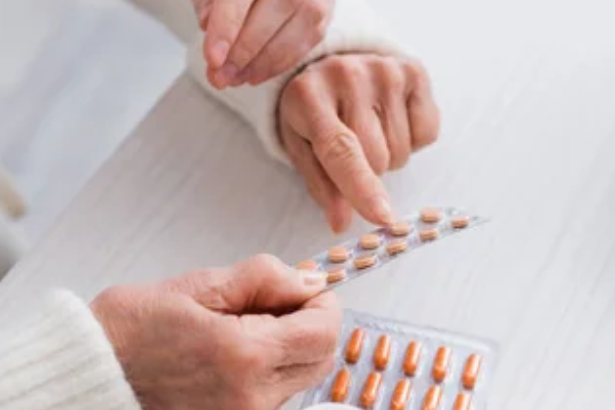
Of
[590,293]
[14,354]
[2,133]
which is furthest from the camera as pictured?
[2,133]

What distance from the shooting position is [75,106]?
1.59 metres

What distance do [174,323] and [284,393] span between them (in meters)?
0.06

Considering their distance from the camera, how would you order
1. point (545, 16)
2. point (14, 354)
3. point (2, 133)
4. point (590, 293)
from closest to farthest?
point (14, 354)
point (590, 293)
point (545, 16)
point (2, 133)

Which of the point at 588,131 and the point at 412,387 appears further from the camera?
the point at 588,131

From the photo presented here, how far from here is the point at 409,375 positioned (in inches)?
27.0

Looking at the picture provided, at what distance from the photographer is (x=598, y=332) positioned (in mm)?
716

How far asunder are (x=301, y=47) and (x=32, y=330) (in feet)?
0.84

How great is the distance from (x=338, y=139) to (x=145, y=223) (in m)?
0.12

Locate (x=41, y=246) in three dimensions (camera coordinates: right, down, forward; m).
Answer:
(-0.15, 0.02, 0.75)

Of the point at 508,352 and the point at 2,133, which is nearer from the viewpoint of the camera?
the point at 508,352

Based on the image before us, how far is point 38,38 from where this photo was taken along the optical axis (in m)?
1.65

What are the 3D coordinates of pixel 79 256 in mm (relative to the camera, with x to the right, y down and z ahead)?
(-129, 29, 749)

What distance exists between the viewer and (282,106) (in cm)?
80

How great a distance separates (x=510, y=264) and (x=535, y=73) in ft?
0.54

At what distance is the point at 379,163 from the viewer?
2.56 feet

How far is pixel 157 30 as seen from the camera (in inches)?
64.8

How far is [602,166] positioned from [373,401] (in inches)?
9.1

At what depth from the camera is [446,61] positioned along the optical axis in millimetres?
868

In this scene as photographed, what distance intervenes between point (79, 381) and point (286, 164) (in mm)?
241

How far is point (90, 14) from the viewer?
1.67 metres

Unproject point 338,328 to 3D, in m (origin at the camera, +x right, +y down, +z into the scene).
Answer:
(0.02, 0.06, 0.67)

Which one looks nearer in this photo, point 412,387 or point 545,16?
point 412,387
